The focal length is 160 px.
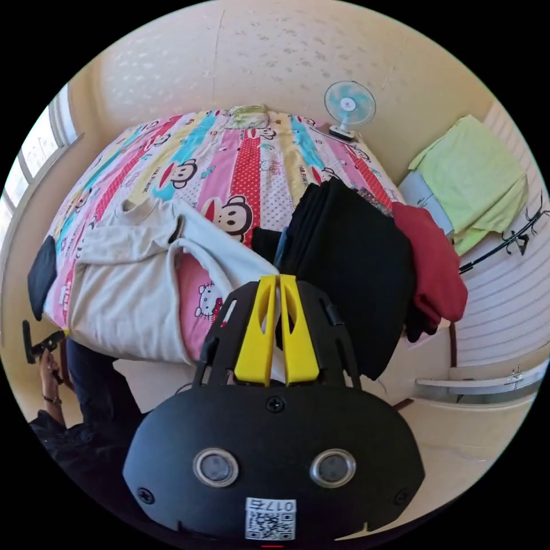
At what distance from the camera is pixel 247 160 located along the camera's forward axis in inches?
24.29

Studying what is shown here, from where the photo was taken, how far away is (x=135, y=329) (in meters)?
0.309

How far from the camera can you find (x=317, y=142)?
0.798 meters

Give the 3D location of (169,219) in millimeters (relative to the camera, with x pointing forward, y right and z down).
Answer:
(423, -335, -189)

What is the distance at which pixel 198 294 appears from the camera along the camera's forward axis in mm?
389

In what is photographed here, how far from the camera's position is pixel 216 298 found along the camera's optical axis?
0.390 meters

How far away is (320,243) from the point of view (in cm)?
25.6

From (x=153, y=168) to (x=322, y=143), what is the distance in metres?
1.002

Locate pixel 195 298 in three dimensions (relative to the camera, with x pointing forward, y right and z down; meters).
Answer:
(0.384, -0.209, 0.049)

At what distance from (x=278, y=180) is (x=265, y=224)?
0.785ft

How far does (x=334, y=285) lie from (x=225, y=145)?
3.014ft

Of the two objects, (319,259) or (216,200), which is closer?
(319,259)

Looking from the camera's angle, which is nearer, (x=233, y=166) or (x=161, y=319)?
(x=161, y=319)

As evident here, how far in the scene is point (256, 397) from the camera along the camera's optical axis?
0.153 feet

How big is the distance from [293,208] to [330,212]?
0.998 ft

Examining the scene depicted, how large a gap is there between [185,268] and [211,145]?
74.3 centimetres

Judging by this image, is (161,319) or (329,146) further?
(329,146)

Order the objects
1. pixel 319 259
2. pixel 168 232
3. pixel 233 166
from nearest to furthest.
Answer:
pixel 319 259 < pixel 168 232 < pixel 233 166

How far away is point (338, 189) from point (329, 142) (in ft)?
3.177

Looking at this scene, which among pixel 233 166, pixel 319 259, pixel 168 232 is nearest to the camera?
pixel 319 259

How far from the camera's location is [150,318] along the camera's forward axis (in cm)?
32.8

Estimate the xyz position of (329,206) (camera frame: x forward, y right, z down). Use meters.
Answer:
(0.267, 0.097, -0.133)

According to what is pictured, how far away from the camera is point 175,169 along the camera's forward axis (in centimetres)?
55.0
